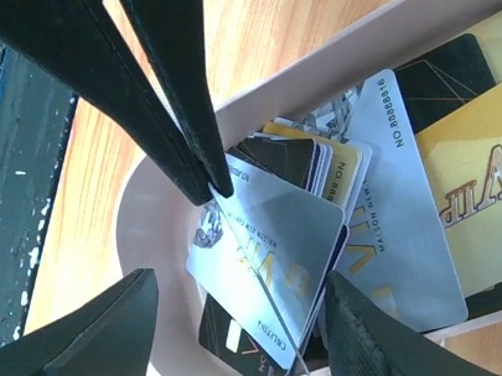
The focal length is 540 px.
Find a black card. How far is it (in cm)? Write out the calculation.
Position in the image: (445, 77)
Endpoints: (429, 52), (457, 109)
Size in pixels = √((457 - 429)² + (109 - 52)²) = 64 px
True size ≈ 2.2 cm
Distance from the camera = focal length · true size / size in pixels = 540 · 2.2 / 64 = 18.6 cm
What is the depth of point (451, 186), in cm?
16.8
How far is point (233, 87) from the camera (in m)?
0.243
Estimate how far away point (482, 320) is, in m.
0.141
